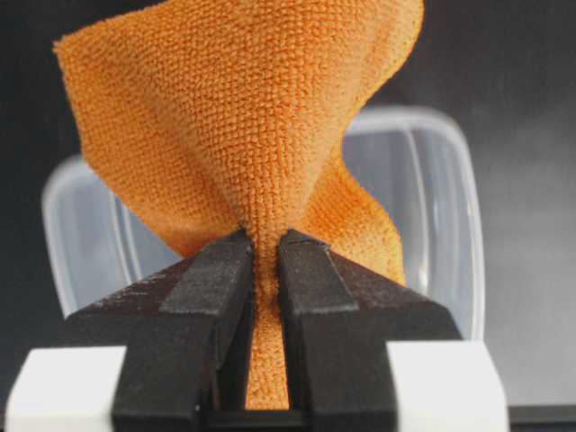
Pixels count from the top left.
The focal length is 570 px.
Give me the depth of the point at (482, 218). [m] Approximately 0.342 meters.
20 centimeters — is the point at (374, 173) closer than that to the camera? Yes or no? No.
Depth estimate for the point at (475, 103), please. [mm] About 325 millimeters from the camera.
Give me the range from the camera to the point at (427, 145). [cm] It's 32.8 centimeters away.
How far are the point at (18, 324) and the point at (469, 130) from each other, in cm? Roughly 30.5 centimeters.
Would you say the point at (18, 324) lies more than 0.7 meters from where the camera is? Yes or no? No.
